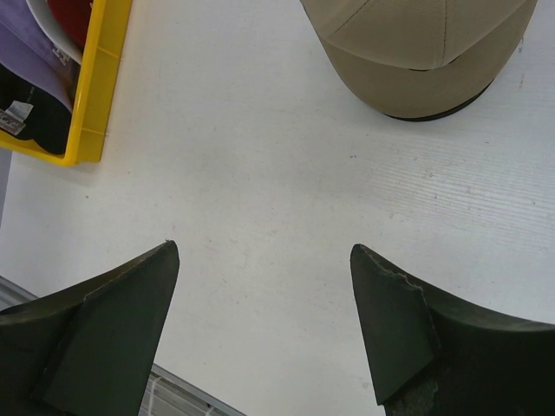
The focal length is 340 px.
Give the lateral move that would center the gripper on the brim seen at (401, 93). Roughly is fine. Right by 116 millimetres.
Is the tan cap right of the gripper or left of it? Right.
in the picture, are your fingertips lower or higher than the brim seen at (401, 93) Lower.
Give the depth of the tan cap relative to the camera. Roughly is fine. 206 millimetres.
